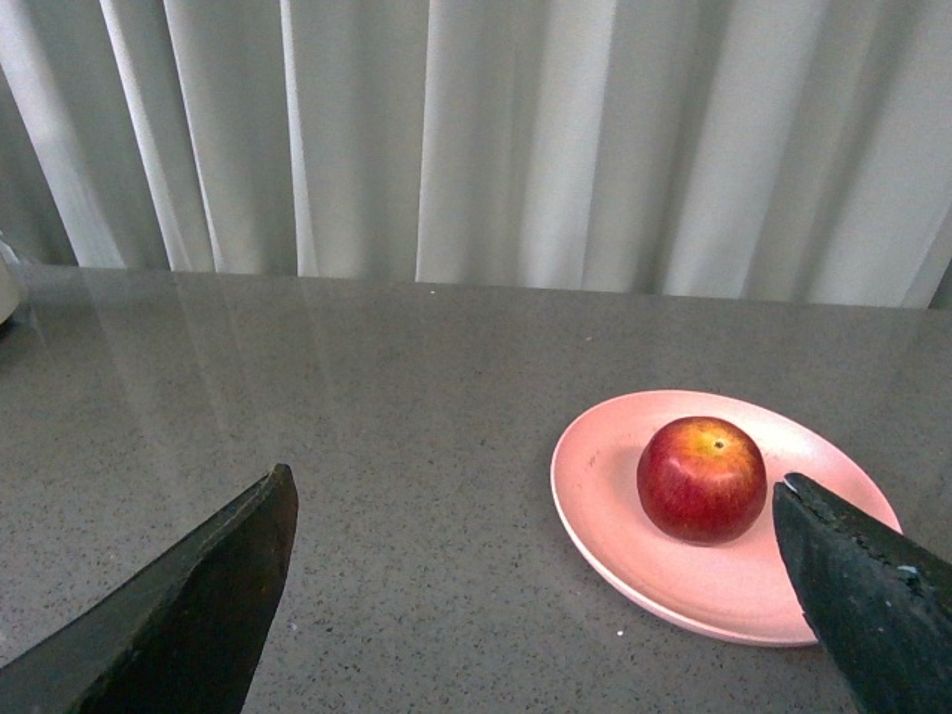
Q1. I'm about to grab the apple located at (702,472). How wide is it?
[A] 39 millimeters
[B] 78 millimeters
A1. B

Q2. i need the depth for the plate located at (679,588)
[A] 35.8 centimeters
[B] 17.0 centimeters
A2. A

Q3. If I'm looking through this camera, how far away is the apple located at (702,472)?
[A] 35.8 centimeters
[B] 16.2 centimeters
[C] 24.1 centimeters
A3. A

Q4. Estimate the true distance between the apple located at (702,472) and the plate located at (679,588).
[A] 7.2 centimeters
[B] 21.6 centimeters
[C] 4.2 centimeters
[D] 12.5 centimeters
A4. A

